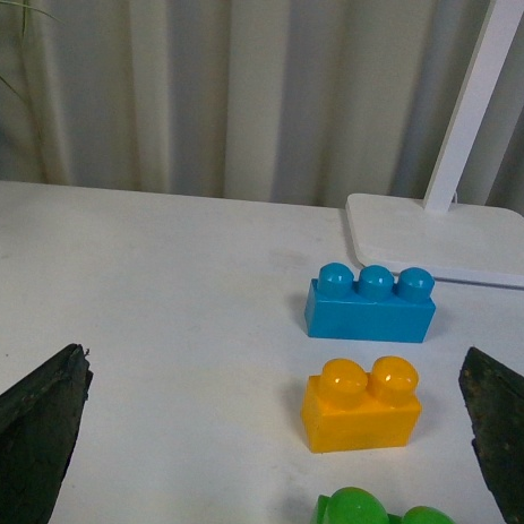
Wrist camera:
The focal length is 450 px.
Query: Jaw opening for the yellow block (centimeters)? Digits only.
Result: 7.1
